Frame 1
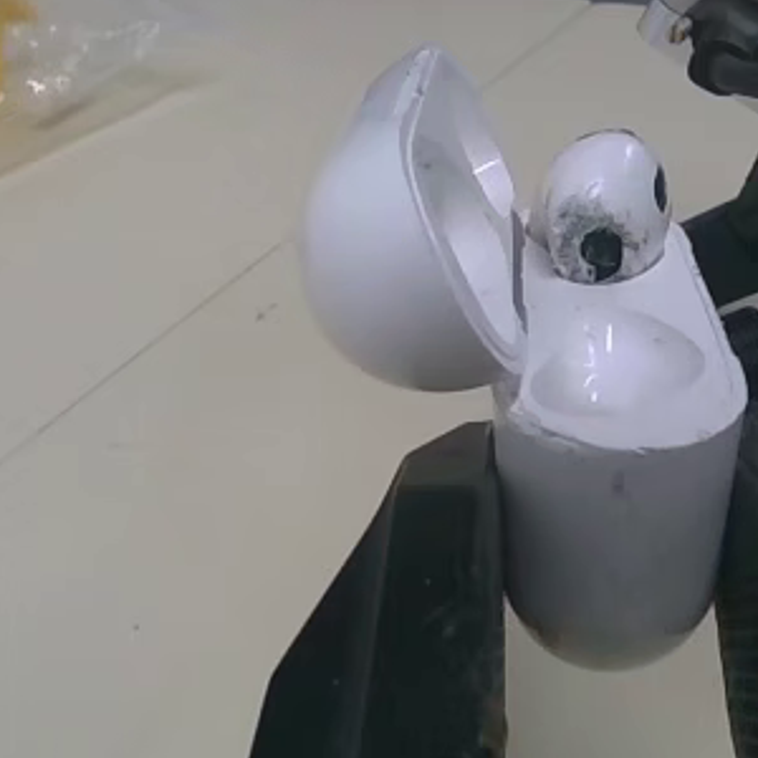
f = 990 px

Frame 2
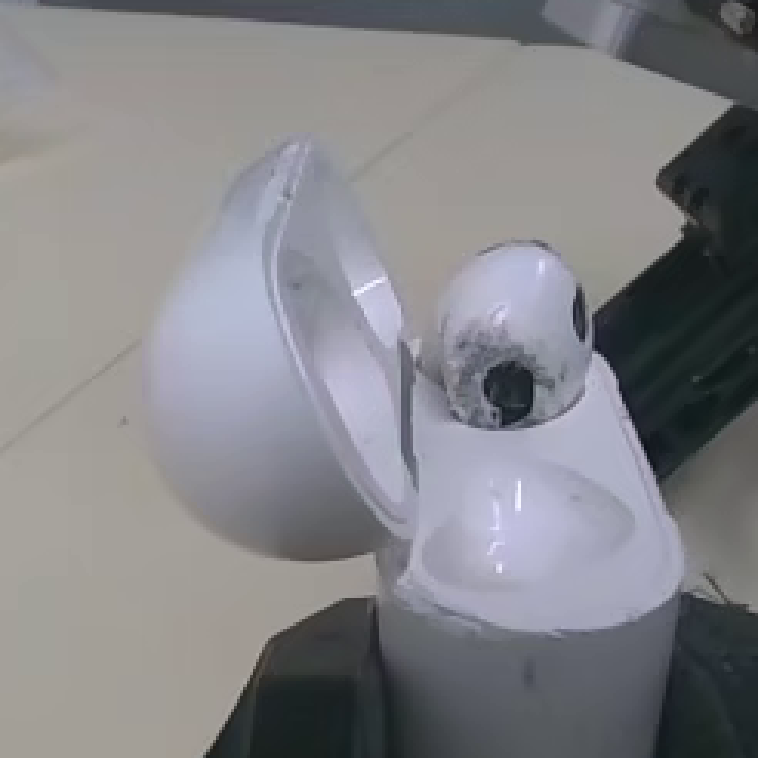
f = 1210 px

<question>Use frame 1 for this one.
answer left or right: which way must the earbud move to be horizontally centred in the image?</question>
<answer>left</answer>
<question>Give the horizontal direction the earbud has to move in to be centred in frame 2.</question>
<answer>left</answer>
